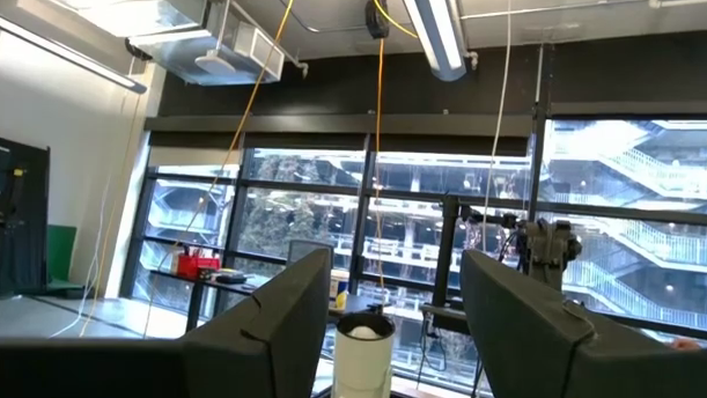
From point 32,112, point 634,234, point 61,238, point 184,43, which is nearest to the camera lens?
point 634,234

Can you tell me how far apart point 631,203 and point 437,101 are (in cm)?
174.0

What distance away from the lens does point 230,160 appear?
13.938ft

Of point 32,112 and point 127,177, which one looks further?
point 127,177

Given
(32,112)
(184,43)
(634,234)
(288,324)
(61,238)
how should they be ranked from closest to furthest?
(288,324), (634,234), (184,43), (32,112), (61,238)

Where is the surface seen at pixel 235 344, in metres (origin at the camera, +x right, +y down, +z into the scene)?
(-0.018, 0.022, 0.056)

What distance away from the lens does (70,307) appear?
12.488 feet

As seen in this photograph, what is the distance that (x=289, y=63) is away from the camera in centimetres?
397.0

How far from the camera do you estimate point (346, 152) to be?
370.8 cm

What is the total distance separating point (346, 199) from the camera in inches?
143.28

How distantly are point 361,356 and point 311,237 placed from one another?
3132mm

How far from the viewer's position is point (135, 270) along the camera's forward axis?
4489 mm

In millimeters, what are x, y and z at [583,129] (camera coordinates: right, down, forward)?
(1886, -573, 3016)

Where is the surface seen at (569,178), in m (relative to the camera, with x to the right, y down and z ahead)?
(1.772, -0.166, 3.020)

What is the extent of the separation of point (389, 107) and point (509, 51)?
1128mm

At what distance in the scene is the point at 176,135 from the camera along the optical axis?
14.968 feet

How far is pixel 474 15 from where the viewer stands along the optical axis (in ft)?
9.535

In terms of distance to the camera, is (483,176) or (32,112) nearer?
(483,176)

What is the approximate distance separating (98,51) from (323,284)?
476.5cm

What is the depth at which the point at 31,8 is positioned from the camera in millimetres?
3330

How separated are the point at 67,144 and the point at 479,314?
199.75 inches

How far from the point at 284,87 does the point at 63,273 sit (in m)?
3.308

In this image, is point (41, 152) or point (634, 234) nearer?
point (634, 234)
